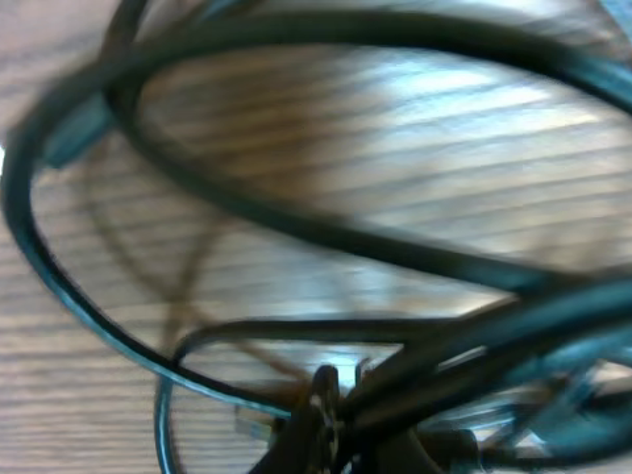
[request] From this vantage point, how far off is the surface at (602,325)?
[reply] 10.6 centimetres
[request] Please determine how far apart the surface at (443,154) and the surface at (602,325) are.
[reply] 6.2 centimetres
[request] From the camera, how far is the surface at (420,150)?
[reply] 10.7 centimetres
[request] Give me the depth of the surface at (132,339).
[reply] 13.1 centimetres
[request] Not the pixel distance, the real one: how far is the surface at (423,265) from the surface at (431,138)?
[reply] 3.5 centimetres
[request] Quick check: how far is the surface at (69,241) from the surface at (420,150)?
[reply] 9.7 centimetres
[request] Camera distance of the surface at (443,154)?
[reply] 10.7 centimetres
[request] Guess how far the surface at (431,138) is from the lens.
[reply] 10.6 centimetres
